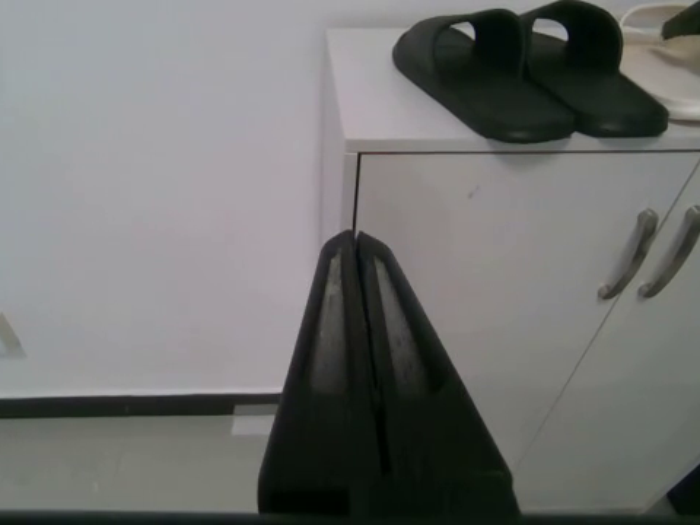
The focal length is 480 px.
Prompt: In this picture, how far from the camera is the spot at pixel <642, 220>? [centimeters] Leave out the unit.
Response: 32.8

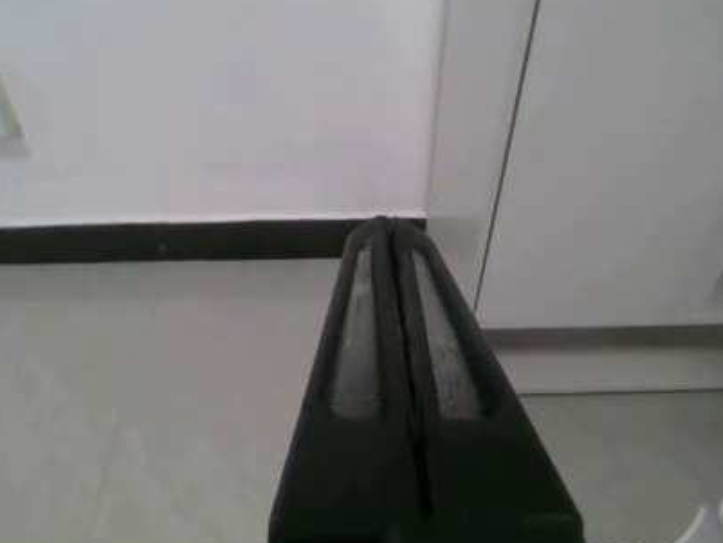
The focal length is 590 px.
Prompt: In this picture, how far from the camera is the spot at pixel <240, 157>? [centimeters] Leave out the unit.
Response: 67.1

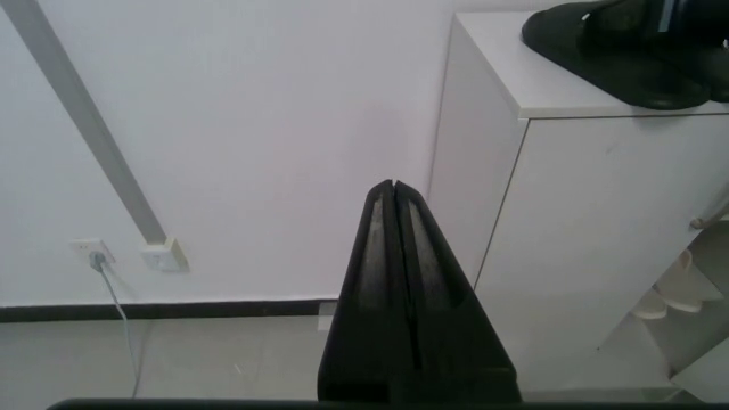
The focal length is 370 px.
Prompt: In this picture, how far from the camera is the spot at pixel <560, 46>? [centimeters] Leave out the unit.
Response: 30.3

